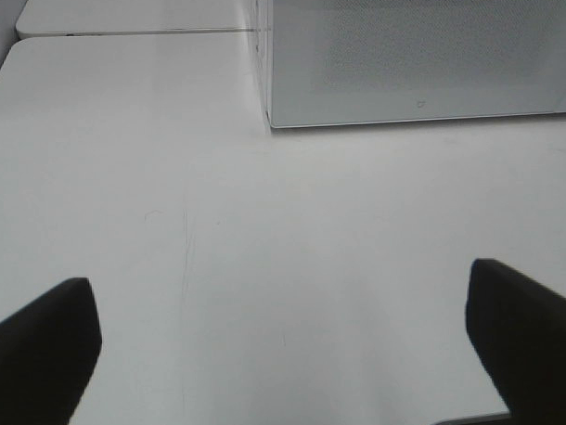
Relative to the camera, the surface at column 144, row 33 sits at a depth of 0.68 metres.
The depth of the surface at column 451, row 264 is 0.43 metres.
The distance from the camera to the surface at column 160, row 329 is 0.38 metres.
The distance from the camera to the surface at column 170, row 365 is 0.36 metres.
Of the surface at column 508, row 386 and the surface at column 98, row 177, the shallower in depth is the surface at column 508, row 386.
